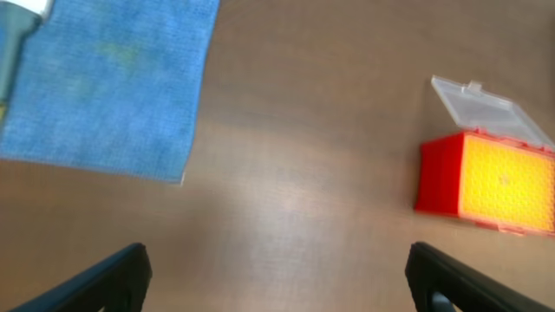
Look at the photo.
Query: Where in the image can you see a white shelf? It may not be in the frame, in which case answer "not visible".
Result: not visible
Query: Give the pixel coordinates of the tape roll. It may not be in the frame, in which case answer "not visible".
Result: not visible
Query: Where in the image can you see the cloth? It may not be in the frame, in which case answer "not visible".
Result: column 103, row 78
